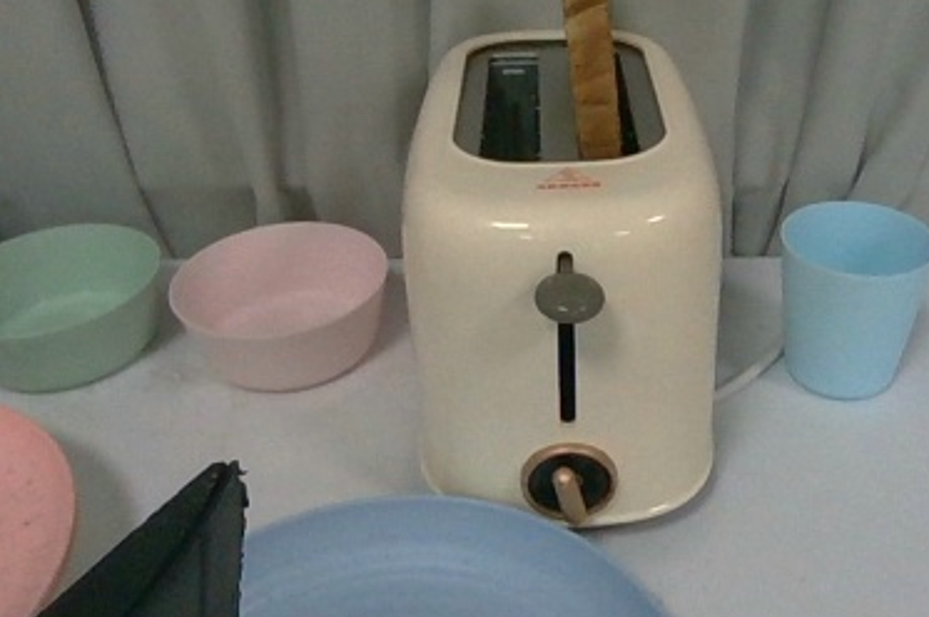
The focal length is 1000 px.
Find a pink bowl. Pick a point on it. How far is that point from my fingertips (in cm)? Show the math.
Where the fingertips would meet: at (607, 468), depth: about 10.0 cm
Pink bowl: at (282, 302), depth: about 58.4 cm
Ahead = object depth - fingertip depth = 58.4 - 10.0 = 48.4 cm
Right of the fingertips: about -15.3 cm
Down from the fingertips: about 1.1 cm
Total distance = sqrt(ahead^2 + right^2 + down^2) = sqrt(48.4^2 + (-15.3)^2 + 1.1^2) = 50.8 cm
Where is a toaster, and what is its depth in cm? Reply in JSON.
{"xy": [564, 272], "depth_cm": 35.0}
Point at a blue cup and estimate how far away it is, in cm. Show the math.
Position in the image: (858, 352)
Edge pixels: (860, 202), (860, 396)
Size in the image = 396 - 202 = 194 px
True size: about 10.1 cm
Depth = focal length * true size / size in the image = 1000 * 10.1 / 194 = 52.1 cm
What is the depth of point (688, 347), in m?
0.386
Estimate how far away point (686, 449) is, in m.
0.411
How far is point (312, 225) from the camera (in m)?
0.581
